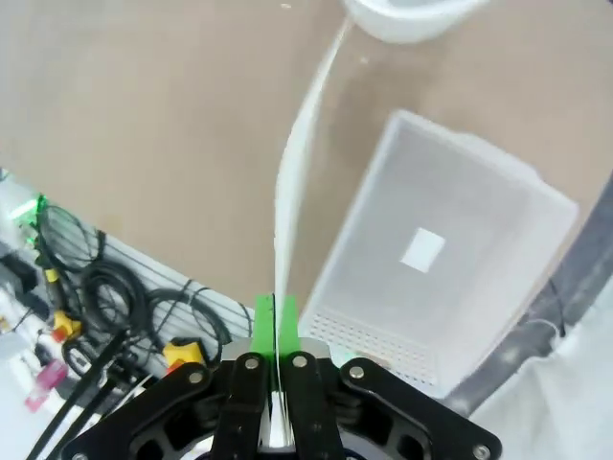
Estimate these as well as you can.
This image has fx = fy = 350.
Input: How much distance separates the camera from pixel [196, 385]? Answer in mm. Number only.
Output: 94
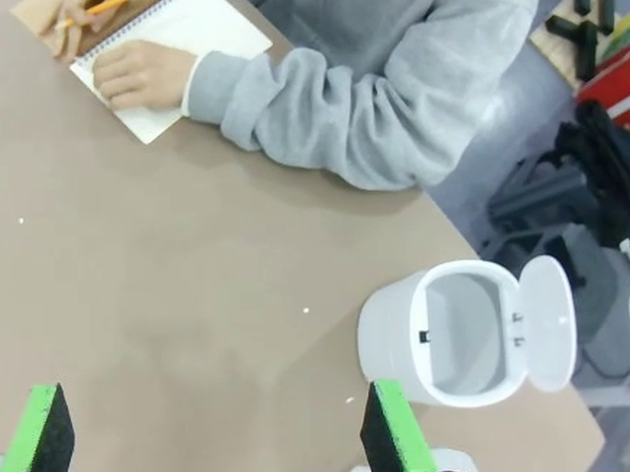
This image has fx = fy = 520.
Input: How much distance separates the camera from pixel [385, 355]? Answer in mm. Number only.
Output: 501
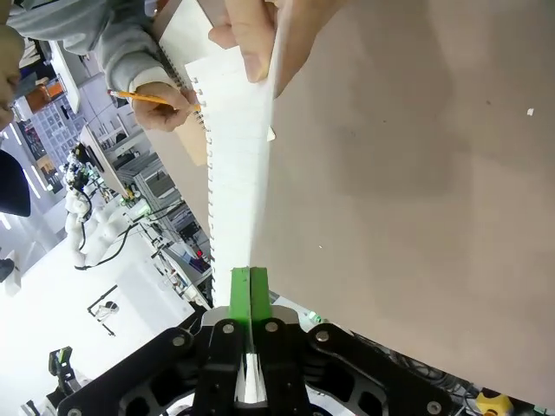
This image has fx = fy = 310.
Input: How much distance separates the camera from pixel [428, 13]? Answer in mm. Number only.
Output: 153
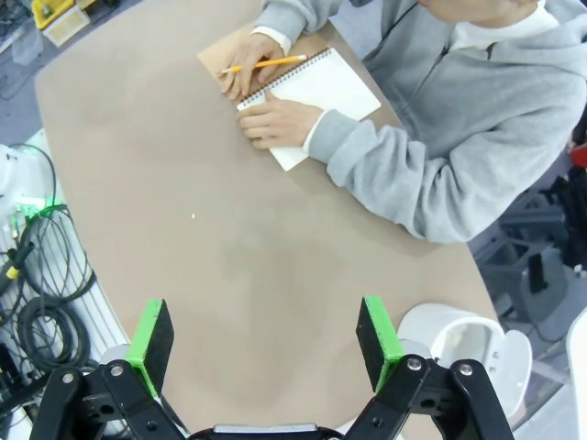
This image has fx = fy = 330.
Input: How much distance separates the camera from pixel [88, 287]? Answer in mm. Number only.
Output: 646
